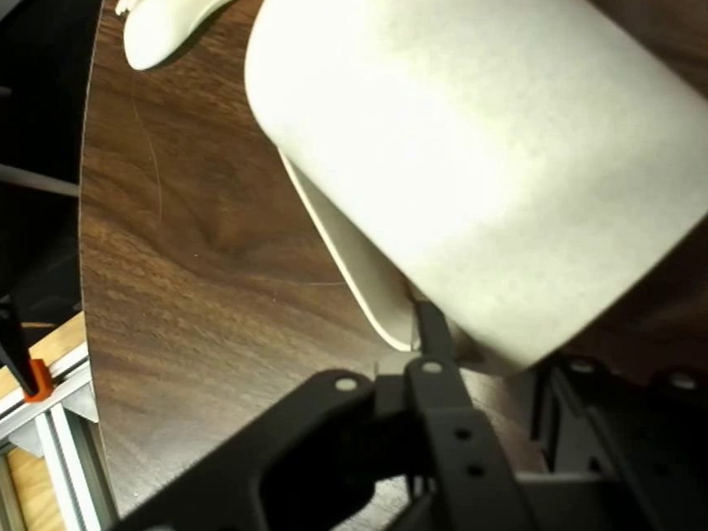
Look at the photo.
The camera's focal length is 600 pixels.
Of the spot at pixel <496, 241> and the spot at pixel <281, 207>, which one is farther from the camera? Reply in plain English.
Farther: the spot at pixel <281, 207>
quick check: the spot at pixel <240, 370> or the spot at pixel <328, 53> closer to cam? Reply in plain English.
Looks like the spot at pixel <328, 53>.
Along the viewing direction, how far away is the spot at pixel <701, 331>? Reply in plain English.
That's 17.3 centimetres.
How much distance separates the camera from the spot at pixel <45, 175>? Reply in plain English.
Approximately 169.0 centimetres.
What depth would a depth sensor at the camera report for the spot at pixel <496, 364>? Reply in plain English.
14.9 centimetres, roughly.
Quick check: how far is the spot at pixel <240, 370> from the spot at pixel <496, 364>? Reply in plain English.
Looks like 11.7 centimetres.
